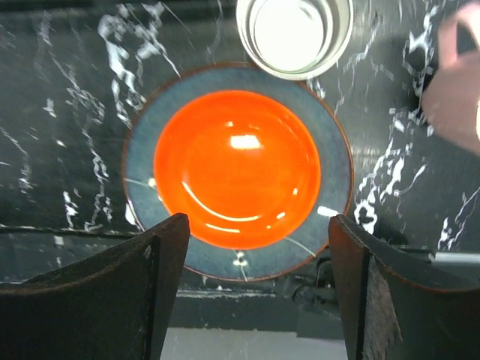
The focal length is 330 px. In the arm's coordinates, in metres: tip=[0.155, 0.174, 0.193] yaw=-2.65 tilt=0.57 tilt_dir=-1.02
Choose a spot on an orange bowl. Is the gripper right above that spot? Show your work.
Orange bowl: at (237, 160)
Spot straight below the gripper: (269, 149)
Gap right in the image ~ -0.031 m
Gap up in the image ~ -0.012 m
Image right, in the arm's axes = (cos(yaw), sin(yaw)) = (cos(-2.65), sin(-2.65)) = (-0.882, -0.472)
Image up, in the arm's axes = (-sin(yaw), cos(yaw)) = (0.472, -0.882)
Move = gap right * image right + gap up * image up = -0.031 * (-0.882, -0.472) + (-0.012) * (0.472, -0.882) = (0.022, 0.025) m
New position = tip + move = (0.155, 0.174) + (0.022, 0.025) = (0.177, 0.199) m
Length of the move = sqrt(0.022**2 + 0.025**2) = 0.033 m
Lined up (within 0.02 m)? 0.033 >= 0.02, so no
